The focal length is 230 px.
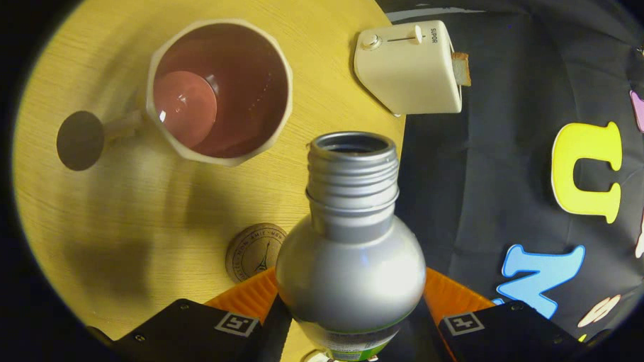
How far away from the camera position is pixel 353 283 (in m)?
0.076

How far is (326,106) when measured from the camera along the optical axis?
1.127 feet

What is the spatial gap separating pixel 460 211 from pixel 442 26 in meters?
0.497

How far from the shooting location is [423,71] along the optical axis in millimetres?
290

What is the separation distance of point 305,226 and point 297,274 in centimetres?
2.3

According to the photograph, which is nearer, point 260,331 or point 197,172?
point 260,331

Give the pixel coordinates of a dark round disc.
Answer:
(80, 141)

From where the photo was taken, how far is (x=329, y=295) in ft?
0.252

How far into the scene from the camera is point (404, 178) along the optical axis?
2.036ft

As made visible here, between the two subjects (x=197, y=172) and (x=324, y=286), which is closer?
(x=324, y=286)

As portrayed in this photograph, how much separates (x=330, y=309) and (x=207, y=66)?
0.215 m

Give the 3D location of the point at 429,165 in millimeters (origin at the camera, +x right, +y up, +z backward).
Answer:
(290, 48, -581)

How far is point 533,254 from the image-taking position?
1.272ft

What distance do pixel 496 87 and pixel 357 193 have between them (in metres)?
0.696

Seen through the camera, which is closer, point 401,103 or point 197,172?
point 197,172

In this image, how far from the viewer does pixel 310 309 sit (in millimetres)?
82

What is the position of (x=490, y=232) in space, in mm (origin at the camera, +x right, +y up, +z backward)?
(427, -158, -471)

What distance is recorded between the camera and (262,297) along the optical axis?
0.329 ft
